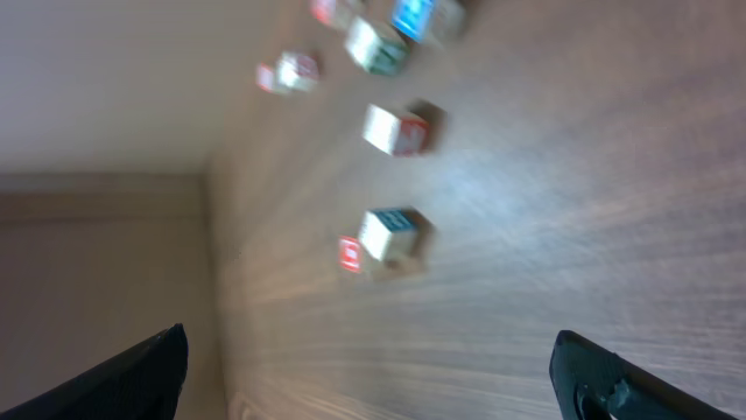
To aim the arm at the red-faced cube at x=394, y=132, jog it 18 millimetres to the right and 6 millimetres up.
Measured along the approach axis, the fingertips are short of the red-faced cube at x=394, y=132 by 210 millimetres.
